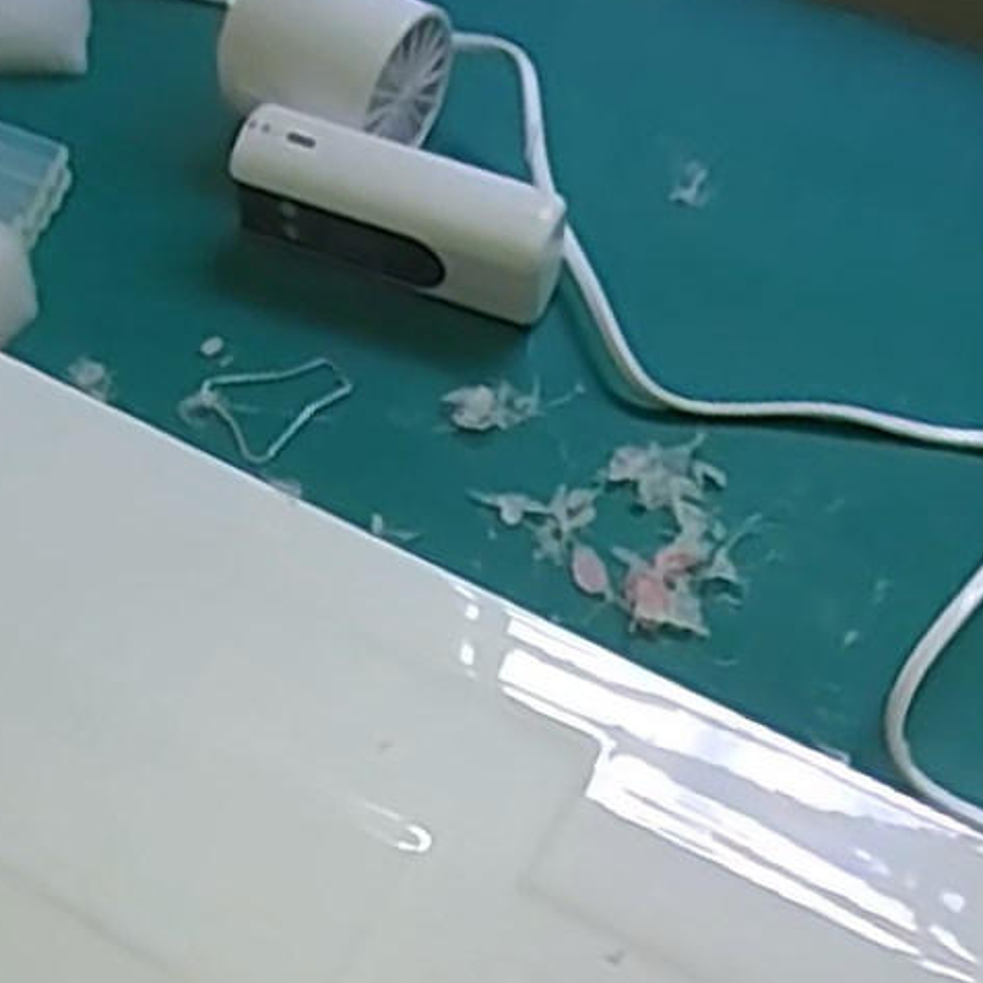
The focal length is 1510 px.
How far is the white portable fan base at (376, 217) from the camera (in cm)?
44.4
